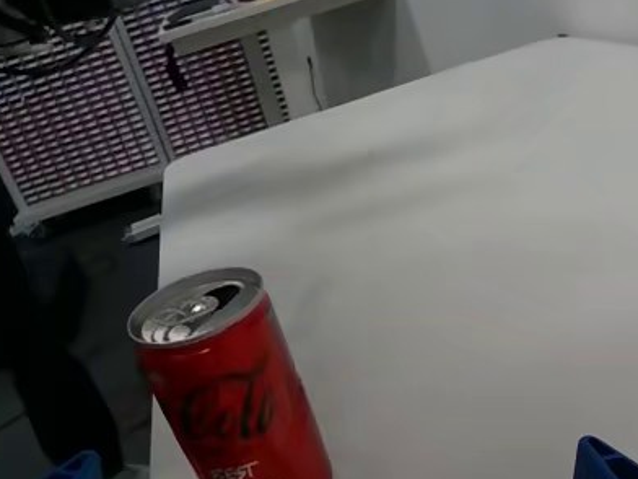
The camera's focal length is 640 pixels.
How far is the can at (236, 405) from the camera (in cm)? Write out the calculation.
Physical size ≈ 5.1 cm
Edges: (173, 430), (300, 380)
Size in the image = √((300 − 173)² + (430 − 380)²) = 136 px
Depth = focal length × physical size ÷ size in the image = 640 × 5.1 ÷ 136 = 24.0 cm
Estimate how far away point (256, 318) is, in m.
0.225
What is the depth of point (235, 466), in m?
0.240
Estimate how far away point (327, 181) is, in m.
0.635
